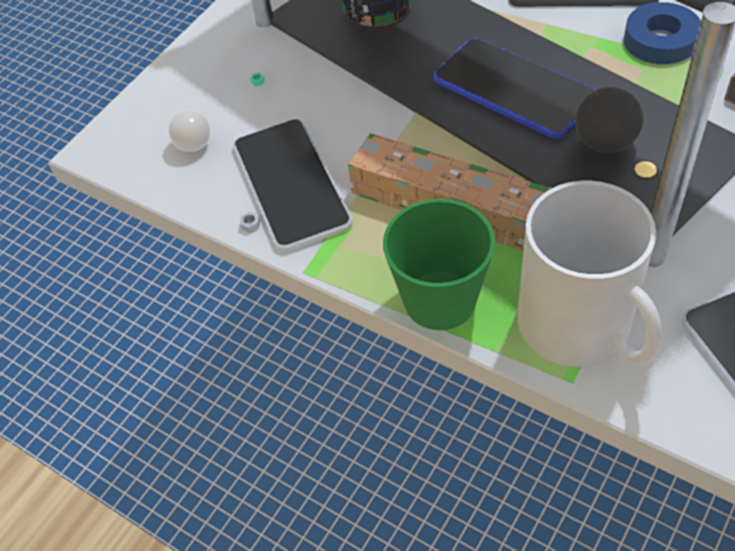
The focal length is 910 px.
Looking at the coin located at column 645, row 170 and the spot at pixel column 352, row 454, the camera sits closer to the coin located at column 645, row 170.
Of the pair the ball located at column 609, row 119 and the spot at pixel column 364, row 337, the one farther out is the spot at pixel column 364, row 337.
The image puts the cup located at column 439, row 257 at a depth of 0.745 m.
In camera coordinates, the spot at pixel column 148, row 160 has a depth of 0.867 m.
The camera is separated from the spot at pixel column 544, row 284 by 0.637 m.
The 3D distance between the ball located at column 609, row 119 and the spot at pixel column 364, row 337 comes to 1.040 m.
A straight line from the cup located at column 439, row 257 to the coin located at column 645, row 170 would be 0.204 m long.
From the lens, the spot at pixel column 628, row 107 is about 0.775 m away.
